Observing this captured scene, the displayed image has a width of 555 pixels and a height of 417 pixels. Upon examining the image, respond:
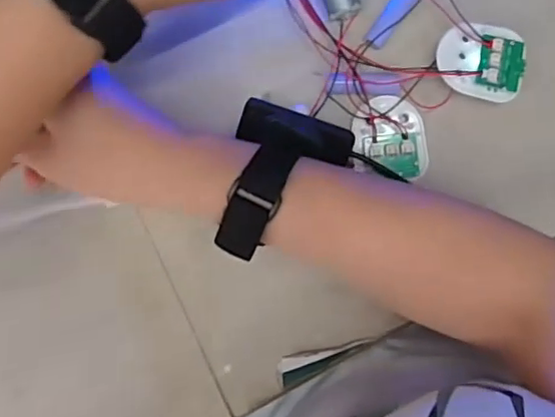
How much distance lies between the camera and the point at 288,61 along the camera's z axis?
1.242ft

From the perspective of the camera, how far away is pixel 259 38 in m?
0.374

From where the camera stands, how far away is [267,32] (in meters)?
0.374

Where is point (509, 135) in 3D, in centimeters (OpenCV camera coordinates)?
(20.5, -6.5, 48.2)

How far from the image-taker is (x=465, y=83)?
359mm

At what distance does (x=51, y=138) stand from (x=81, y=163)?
0.78 inches

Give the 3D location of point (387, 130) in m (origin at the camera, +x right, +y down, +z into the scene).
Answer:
(0.073, -0.053, 0.371)

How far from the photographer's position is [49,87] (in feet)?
0.838

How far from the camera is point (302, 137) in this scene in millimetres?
327

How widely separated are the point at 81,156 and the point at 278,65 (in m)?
0.137

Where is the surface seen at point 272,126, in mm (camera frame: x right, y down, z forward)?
(-1, -49, 328)

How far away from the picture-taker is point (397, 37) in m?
0.381

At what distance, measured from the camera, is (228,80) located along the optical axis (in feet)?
1.244

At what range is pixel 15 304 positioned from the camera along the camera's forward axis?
0.380 m
